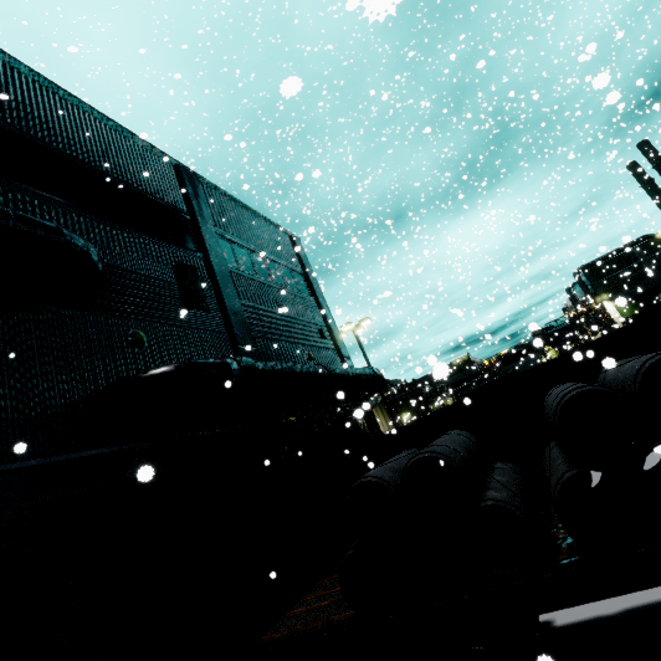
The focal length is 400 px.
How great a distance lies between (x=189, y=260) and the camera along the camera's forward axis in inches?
494

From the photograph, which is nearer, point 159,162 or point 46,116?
point 46,116

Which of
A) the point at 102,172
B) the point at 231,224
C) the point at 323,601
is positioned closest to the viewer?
the point at 323,601

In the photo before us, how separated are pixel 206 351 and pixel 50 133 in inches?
266

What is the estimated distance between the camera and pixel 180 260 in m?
12.2

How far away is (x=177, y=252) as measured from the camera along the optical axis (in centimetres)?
1218

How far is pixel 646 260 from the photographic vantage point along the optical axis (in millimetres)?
62460

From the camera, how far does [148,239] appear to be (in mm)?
11313

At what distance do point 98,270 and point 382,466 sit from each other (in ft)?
22.3

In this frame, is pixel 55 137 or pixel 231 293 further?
pixel 231 293

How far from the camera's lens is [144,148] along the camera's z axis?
43.8 ft

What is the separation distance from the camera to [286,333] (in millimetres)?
15926

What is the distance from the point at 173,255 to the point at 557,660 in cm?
1210

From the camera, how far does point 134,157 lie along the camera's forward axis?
41.4 ft

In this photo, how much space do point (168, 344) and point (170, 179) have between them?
23.0 feet

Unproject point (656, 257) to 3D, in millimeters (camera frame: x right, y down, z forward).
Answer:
(52532, -11810, 62212)

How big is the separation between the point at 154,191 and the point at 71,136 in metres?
2.61

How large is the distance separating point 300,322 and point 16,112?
11335mm

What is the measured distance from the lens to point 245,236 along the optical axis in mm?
16904

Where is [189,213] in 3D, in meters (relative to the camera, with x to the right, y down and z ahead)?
(-4.96, -4.15, 13.82)

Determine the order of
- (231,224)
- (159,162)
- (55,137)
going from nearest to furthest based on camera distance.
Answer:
(55,137), (159,162), (231,224)

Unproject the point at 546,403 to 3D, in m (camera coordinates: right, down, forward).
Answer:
(3.34, 1.11, 6.18)
